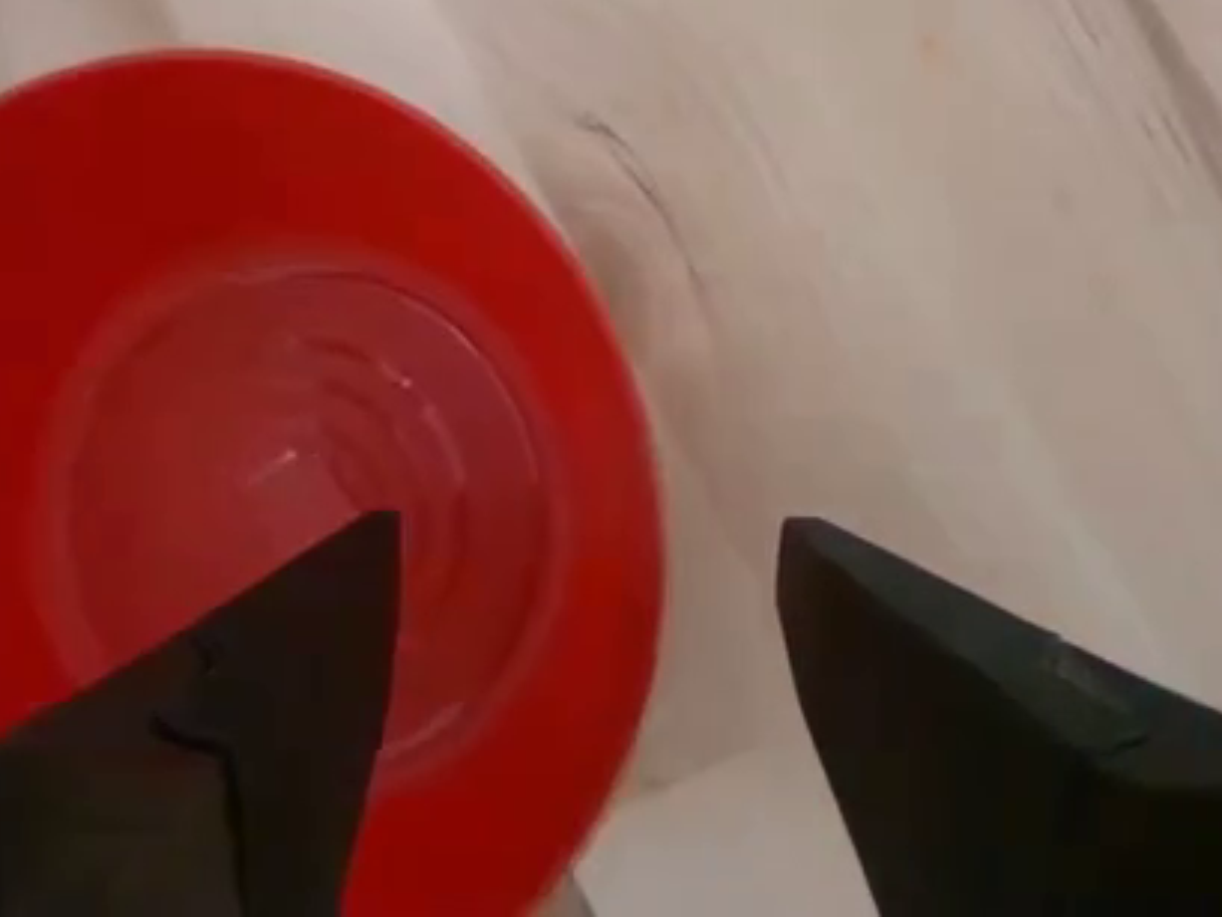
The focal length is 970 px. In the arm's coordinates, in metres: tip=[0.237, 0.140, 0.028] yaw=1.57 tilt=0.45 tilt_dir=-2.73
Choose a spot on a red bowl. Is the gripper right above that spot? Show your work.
Red bowl: pixel (198, 318)
Where the gripper would land: (640, 515)
Gap right in the picture ≈ -0.066 m
Gap up in the picture ≈ 0.031 m
Picture right, in the arm's axes = (cos(yaw), sin(yaw)) = (cos(1.57), sin(1.57)) = (0.001, 1.000)
Picture up, in the arm's axes = (-sin(yaw), cos(yaw)) = (-1.000, 0.001)
Move = gap right · picture right + gap up · picture up = -0.066 · (0.001, 1.000) + 0.031 · (-1.000, 0.001) = (-0.031, -0.066) m
Goal = tip + move = (0.237, 0.140) + (-0.031, -0.066) = (0.206, 0.074) m
Distance to move = √((-0.031)² + (-0.066)²) = 0.073 m
Lined up (within 0.02 m)? 0.073 ≥ 0.02, so no
